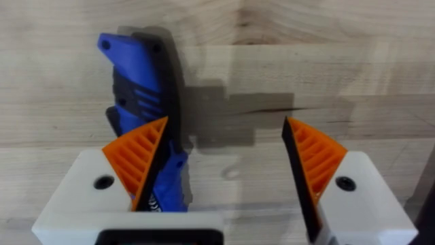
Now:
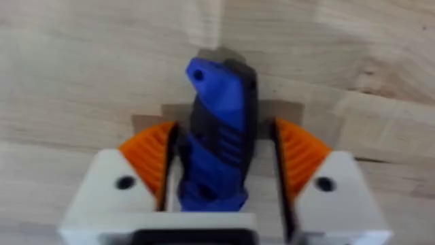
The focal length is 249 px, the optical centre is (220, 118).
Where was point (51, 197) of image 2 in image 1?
[22, 192]
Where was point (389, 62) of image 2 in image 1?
[258, 11]
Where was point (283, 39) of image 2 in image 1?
[153, 11]
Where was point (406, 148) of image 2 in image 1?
[316, 90]
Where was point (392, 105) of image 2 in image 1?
[280, 51]
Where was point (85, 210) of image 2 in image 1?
on the gripper
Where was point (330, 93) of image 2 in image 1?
[216, 51]
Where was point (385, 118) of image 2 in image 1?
[279, 64]
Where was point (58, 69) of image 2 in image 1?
out of view
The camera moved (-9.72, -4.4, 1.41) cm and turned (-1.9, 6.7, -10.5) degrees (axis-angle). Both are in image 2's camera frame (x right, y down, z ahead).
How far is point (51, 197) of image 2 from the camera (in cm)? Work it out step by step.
In image 1: (22, 192)
Lens distortion: small
With the camera's turn undone = (22, 192) rotated by (1.9, -6.7, 10.5) degrees = (-40, 147)
Disparity in x = -40 - 51 = -91 px
Pixels from centre = -40 - 220 = -260 px
Depth = (focal length × move right - pixels from centre × move ahead) / disparity = (249 × (-9.72) - (-260) × 1.41) / (-91) = (-2420.28 - (-366.6)) / (-91) = -2053.68 / (-91) = 22.6 cm
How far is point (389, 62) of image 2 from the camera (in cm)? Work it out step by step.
In image 1: (258, 11)
Lens distortion: small
With the camera's turn undone = (258, 11) rotated by (1.9, -6.7, 10.5) degrees = (249, 9)
Disparity in x = 249 - 389 = -140 px
Pixels from centre = 249 - 220 = 29 px
Depth = (focal length × move right - pixels from centre × move ahead) / disparity = (249 × (-9.72) - 29 × 1.41) / (-140) = (-2420.28 - 40.89) / (-140) = -2461.17 / (-140) = 17.6 cm
